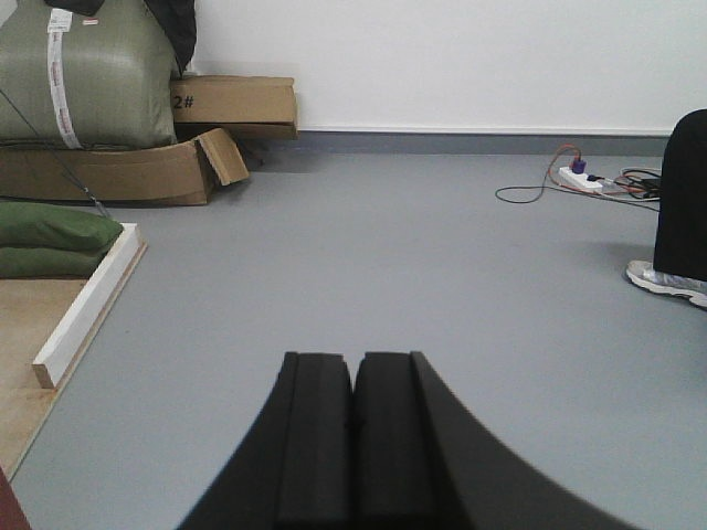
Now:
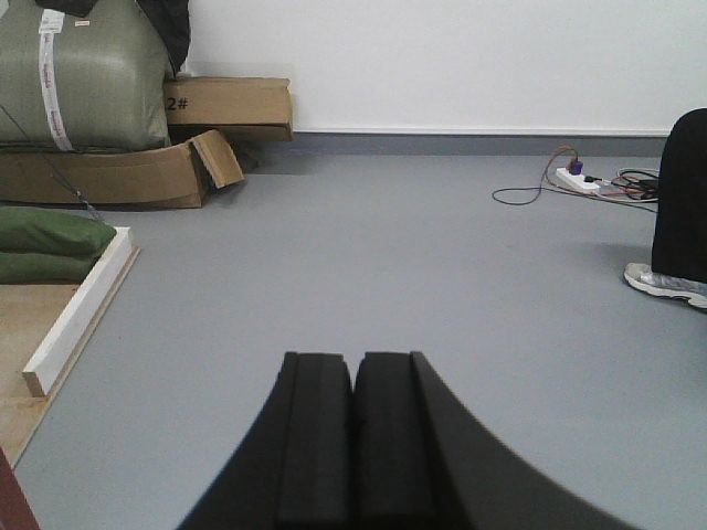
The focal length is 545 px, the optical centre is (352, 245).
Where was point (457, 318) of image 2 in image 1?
[460, 314]
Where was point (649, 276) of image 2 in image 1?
[651, 273]
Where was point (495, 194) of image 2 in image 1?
[499, 193]
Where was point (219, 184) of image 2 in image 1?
[224, 182]
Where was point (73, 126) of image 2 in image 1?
[81, 124]
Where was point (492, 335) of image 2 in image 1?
[494, 331]
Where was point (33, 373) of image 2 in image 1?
[42, 365]
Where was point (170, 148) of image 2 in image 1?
[176, 146]
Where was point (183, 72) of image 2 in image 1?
[190, 71]
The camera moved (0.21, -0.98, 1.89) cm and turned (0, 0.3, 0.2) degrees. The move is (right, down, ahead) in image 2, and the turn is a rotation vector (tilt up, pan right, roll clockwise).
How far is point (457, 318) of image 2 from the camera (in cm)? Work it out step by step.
Same point in image 1: (460, 314)
Lens distortion: small
Without the rotation = (460, 314) rotated by (0, -0.3, -0.2) degrees = (457, 314)
Shift in y = 314 - 318 = -4 px, too small to triangulate
Depth by eye ~ 157.4 cm
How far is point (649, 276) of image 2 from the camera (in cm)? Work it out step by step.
Same point in image 1: (651, 273)
Lens distortion: small
Without the rotation = (651, 273) rotated by (0, -0.3, -0.2) degrees = (647, 272)
Shift in y = 272 - 276 = -4 px, too small to triangulate
Depth by eye ~ 168.0 cm
